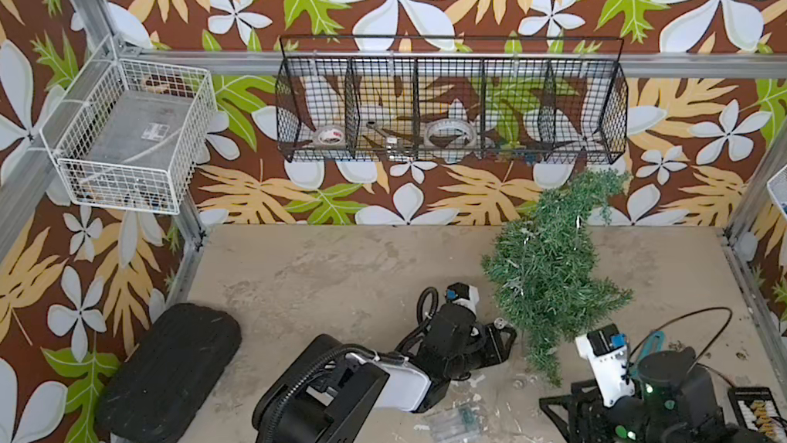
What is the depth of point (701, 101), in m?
1.033
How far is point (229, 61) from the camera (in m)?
0.932
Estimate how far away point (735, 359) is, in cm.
103.6
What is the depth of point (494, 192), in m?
1.191
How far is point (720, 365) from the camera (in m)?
1.038
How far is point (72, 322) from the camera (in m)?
0.858
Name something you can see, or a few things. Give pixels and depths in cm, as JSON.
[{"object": "black wire basket", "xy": [352, 96], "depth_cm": 98.1}, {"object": "clear battery box", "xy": [464, 424], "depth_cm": 94.3}, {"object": "black oval pad", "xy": [158, 389], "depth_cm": 91.8}]
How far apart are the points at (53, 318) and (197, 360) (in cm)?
22.4
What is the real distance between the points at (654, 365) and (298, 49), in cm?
75.3
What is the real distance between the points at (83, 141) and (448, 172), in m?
0.636
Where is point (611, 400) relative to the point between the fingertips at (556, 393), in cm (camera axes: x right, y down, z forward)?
4.7, -1.0, -9.2
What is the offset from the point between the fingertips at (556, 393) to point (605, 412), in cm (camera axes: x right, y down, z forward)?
3.9, 0.4, -9.7
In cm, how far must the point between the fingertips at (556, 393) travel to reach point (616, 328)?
14.2
